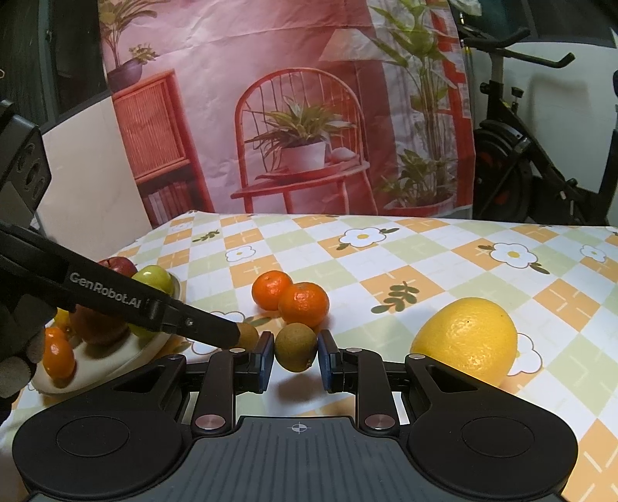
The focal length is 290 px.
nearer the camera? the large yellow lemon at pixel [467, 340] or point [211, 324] The large yellow lemon at pixel [467, 340]
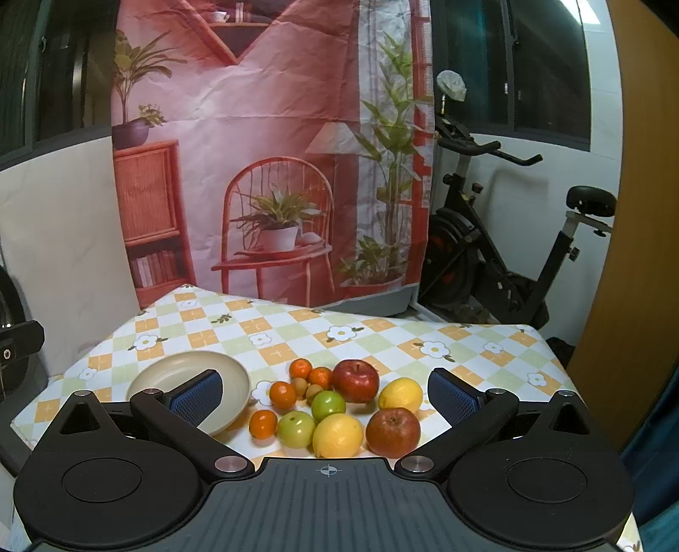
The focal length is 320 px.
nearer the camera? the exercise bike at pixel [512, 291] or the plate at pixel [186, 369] The plate
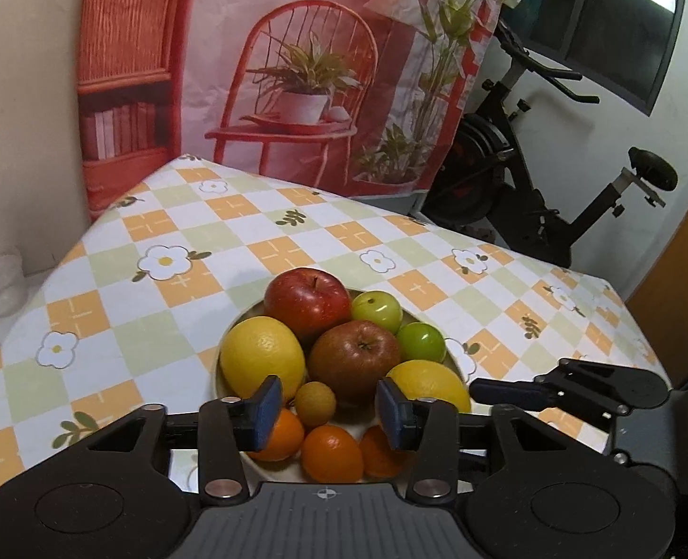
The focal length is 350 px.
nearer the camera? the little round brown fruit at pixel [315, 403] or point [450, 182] The little round brown fruit at pixel [315, 403]
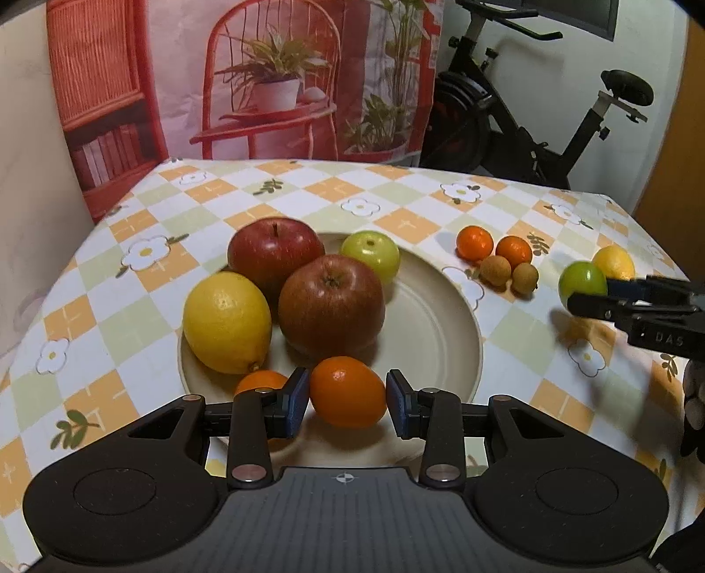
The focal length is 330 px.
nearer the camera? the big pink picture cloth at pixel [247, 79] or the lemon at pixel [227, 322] The lemon
